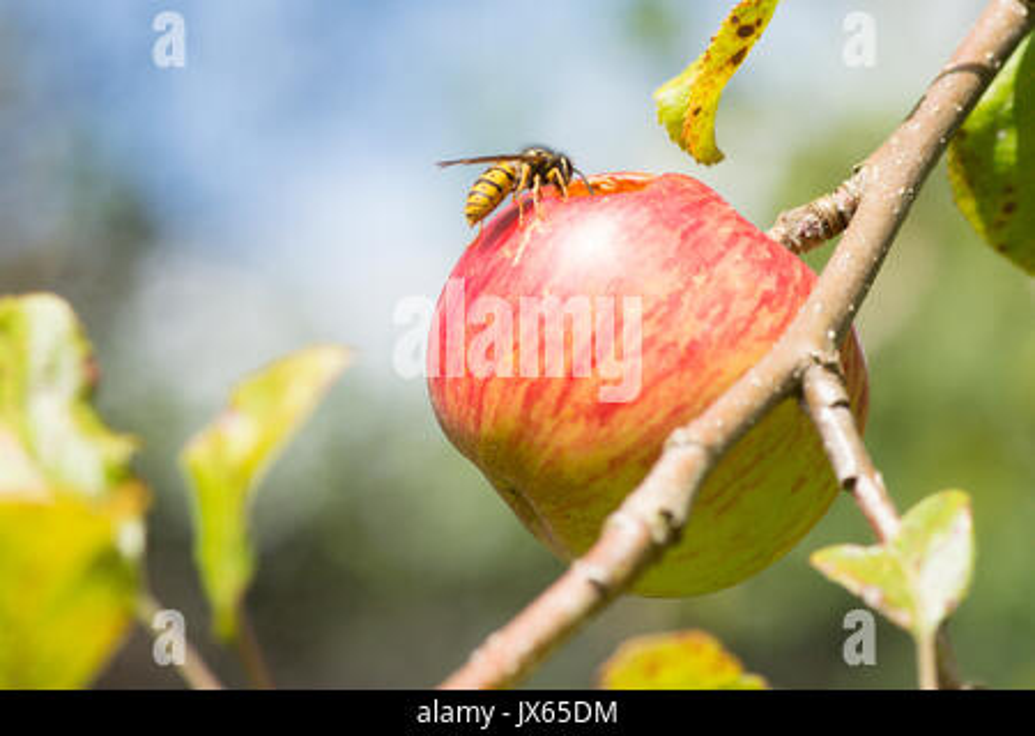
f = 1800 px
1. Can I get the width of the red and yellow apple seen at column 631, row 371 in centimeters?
6.1
